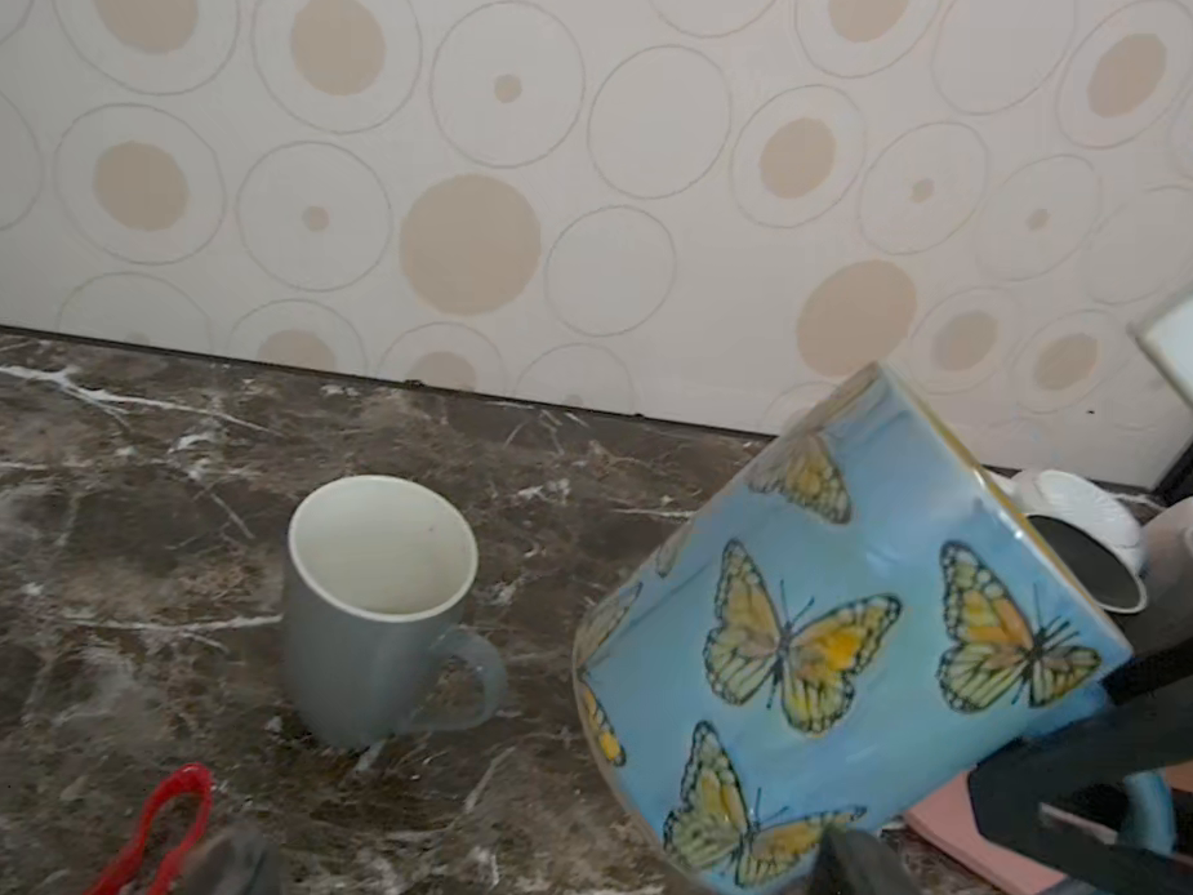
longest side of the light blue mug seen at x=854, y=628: 111 millimetres
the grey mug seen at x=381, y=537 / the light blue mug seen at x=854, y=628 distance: 266 millimetres
